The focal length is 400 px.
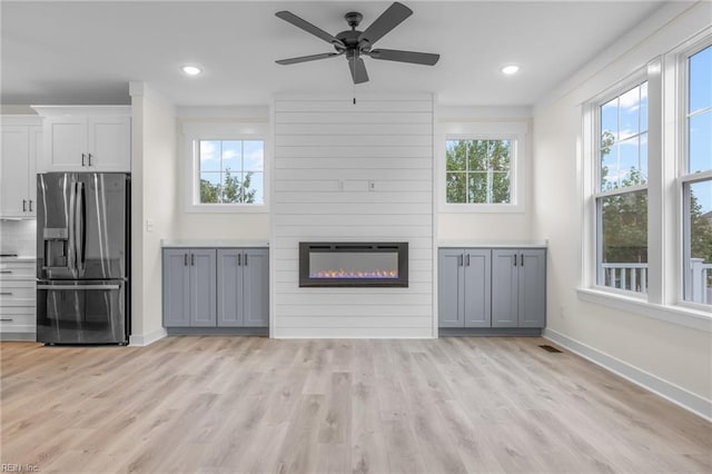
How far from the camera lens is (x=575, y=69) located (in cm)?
380

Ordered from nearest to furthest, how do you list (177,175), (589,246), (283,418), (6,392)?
(283,418) → (6,392) → (589,246) → (177,175)

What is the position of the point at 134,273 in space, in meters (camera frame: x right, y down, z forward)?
(-2.30, 0.37, 4.17)

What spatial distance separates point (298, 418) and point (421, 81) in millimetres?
3359

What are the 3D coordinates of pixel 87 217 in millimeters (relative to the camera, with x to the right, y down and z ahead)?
(-2734, -198, 4090)

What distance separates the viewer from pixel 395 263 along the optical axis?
4461 millimetres

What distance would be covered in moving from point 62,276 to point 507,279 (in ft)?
15.4

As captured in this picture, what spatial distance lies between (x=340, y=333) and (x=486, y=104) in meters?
3.21

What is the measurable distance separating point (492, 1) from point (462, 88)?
1639 millimetres

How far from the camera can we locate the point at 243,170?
5.14 meters

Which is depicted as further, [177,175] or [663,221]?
[177,175]

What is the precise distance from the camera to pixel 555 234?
14.3 ft

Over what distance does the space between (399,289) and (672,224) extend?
8.20 ft

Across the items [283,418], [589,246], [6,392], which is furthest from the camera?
[589,246]

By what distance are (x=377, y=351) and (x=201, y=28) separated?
3.15m

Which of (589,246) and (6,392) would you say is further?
(589,246)

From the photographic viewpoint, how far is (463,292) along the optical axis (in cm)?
455

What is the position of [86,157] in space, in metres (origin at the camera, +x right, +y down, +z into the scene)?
(-2.83, -0.83, 4.21)

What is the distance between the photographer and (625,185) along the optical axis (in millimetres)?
3379

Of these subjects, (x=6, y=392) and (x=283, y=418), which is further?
(x=6, y=392)

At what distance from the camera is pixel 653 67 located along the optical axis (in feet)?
9.44

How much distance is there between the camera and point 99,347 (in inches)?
159

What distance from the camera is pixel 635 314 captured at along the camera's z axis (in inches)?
120
